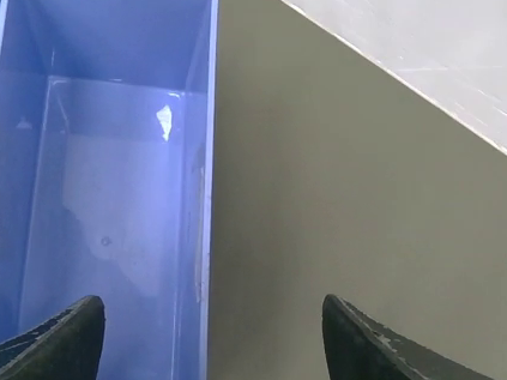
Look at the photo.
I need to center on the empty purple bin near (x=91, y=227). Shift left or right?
left
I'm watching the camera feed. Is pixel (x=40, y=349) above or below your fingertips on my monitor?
below
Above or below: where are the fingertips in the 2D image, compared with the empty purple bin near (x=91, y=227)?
below
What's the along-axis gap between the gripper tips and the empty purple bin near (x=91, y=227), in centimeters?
6.5
